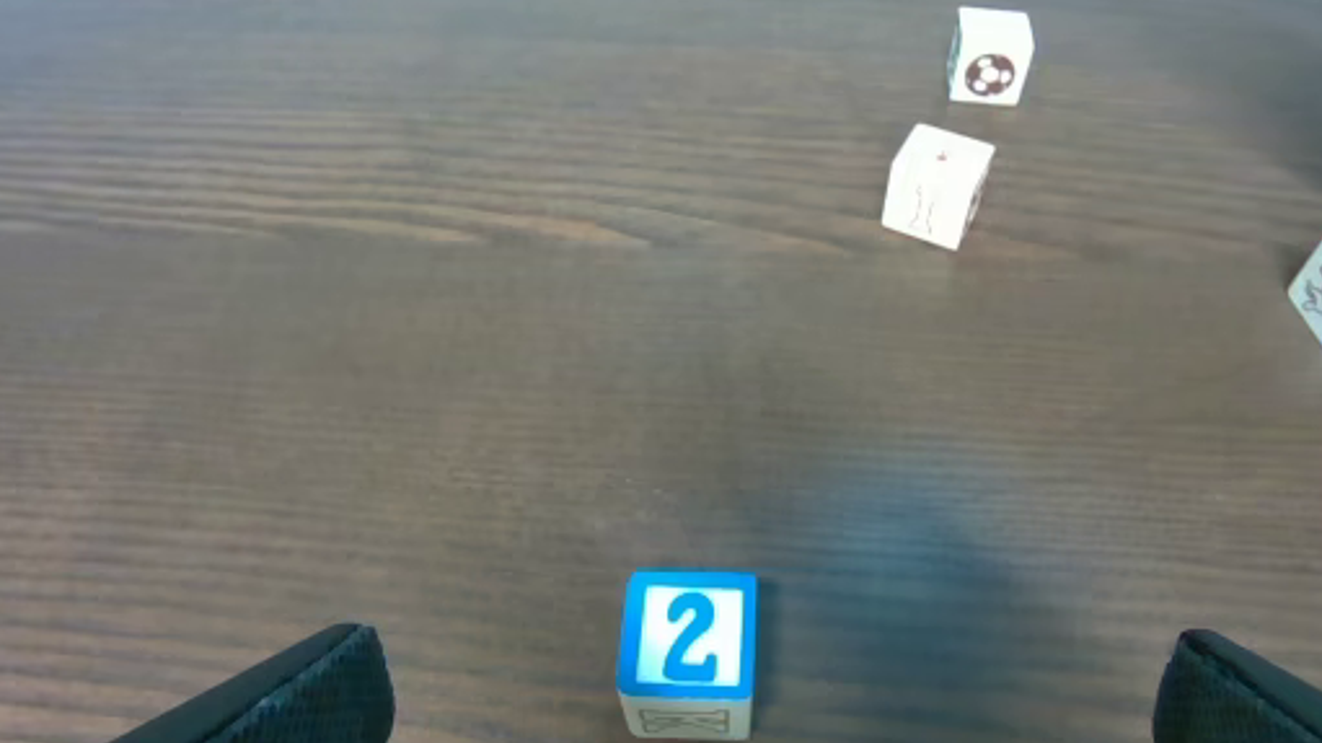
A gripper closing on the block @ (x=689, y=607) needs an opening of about 2.9 centimeters.
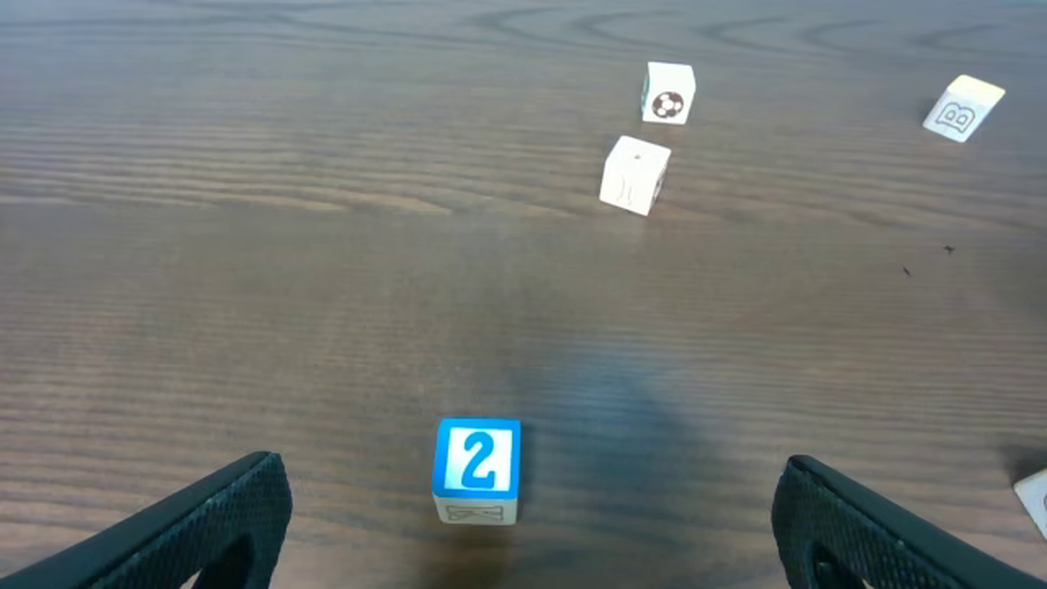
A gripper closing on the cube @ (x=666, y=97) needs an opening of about 3.3 centimeters.
